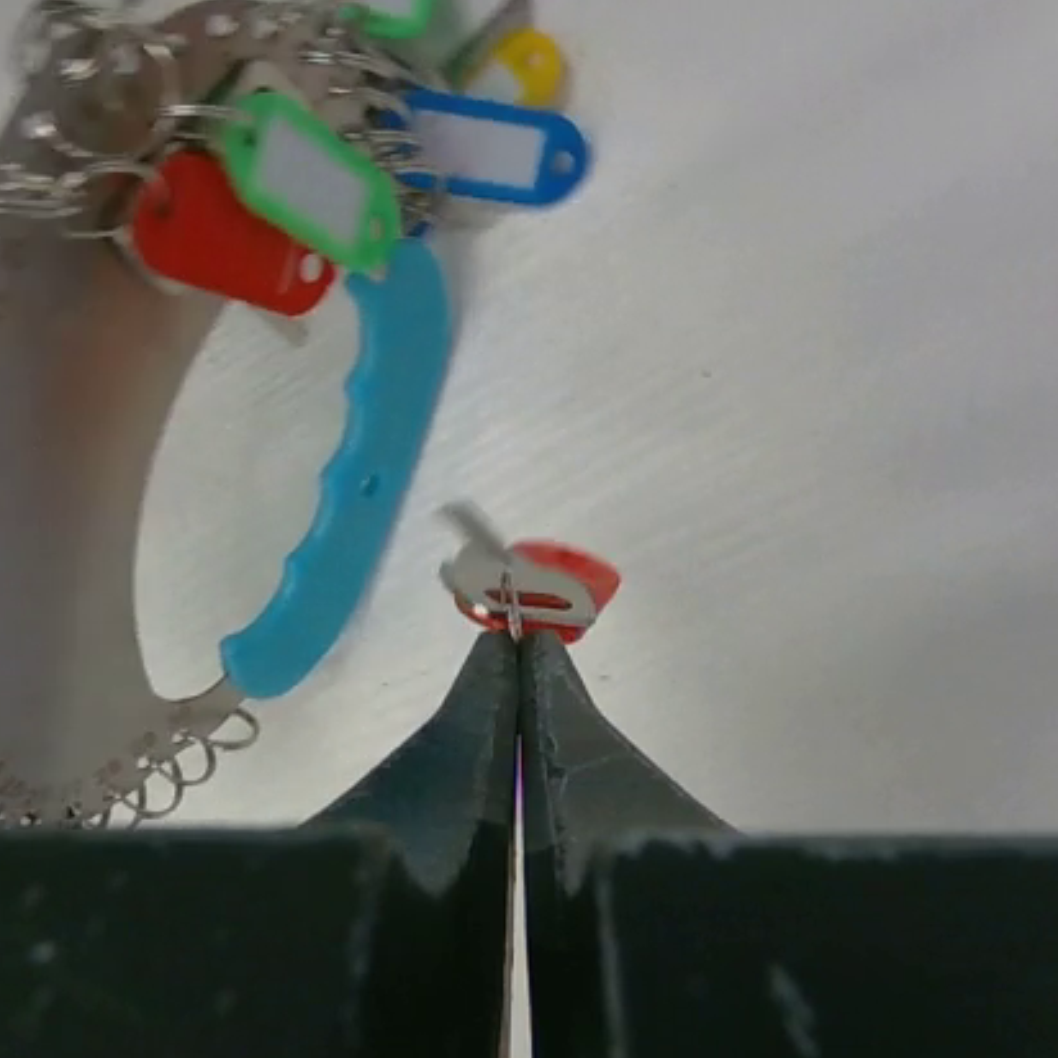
> How far does the blue segment at (407, 327) lie from the point of view of this shot? Use mm. Format: JSON
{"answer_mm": 229}
> Looking at this picture, how long is the green tag at (296, 173)? Use mm. Format: JSON
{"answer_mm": 42}
